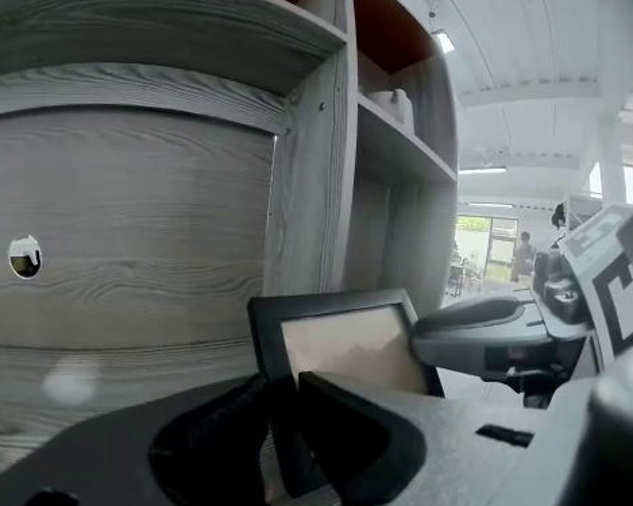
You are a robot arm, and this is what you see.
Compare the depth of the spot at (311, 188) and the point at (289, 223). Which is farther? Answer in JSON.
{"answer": "point at (289, 223)"}

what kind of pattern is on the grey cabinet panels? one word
Woodgrain

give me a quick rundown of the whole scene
A gripper is up close to a dark-framed rectangular object in front of a grey wood-look cabinet with open shelves. A white item sits on one of the shelves, and robotic-looking equipment is on the right. Behind that is a bright room with ceiling lights, a glazed doorway and a person in the distance.

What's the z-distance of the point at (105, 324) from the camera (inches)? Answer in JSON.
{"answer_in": 5.7}

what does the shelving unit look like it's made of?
It looks like wood or a wood-effect board with a grey finish.

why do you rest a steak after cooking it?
So it holds on to more of its juices

